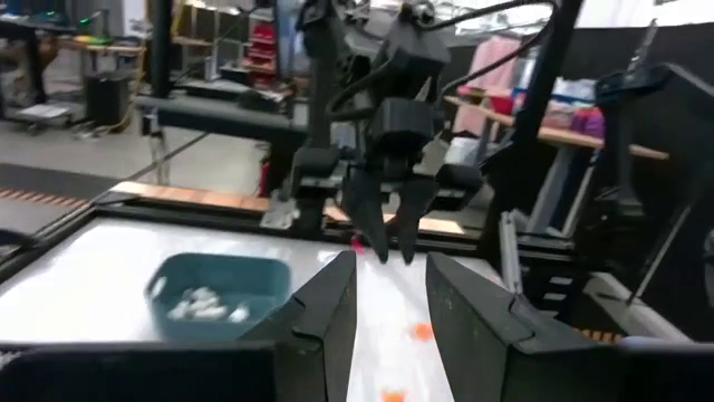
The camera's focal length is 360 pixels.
### Tell me how much farther the gripper must advance to line up with the blue bin near [249, 279]. Report lengths in cm. No need to be exact.
The blue bin near [249, 279]: 32 centimeters.

### sideways + vertical offset from gripper axis to the blue bin near [249, 279]
Report lengths in cm. No need to be exact.
Just 16 centimeters to the left and 20 centimeters down.

